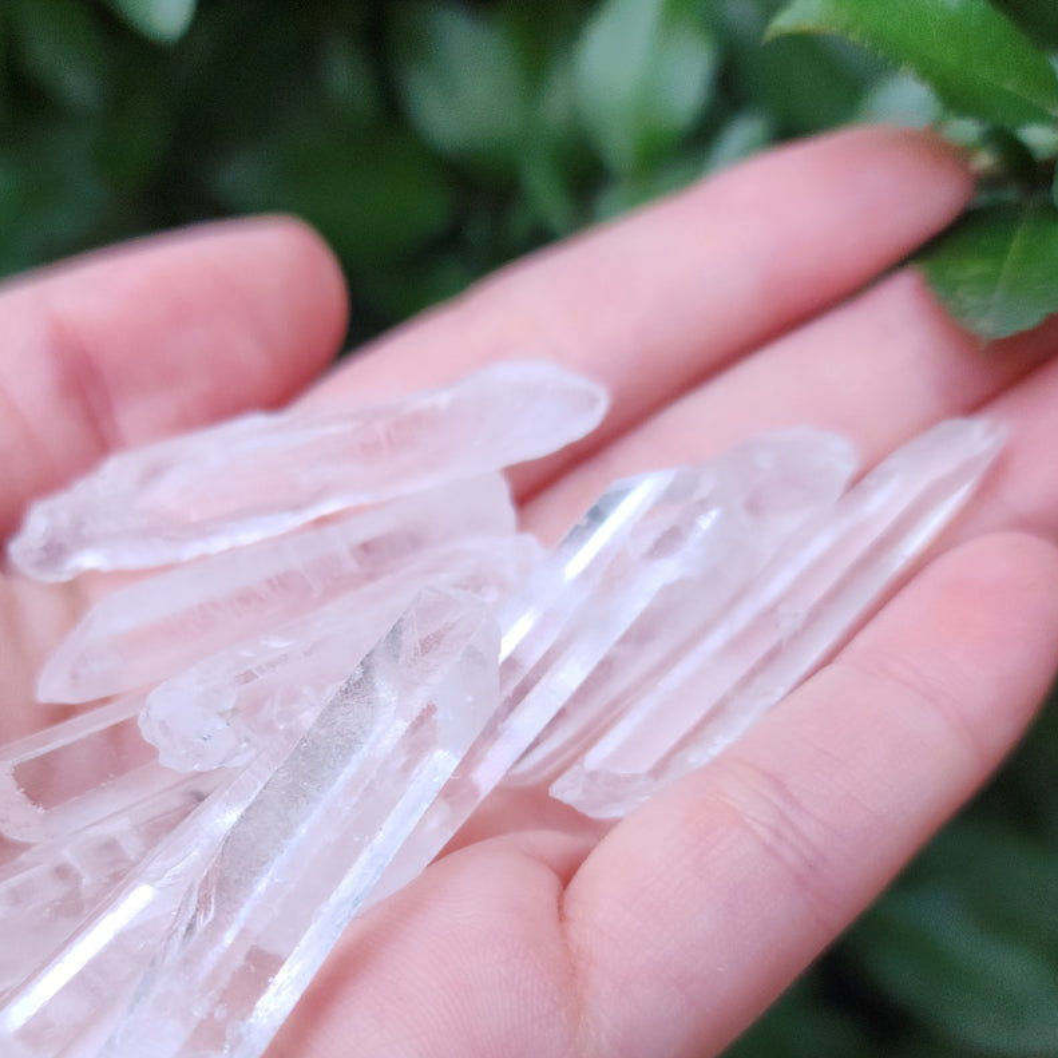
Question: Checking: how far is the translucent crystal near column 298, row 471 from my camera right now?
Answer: 14.0 cm

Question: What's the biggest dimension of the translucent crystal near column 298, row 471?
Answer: 4.5 cm

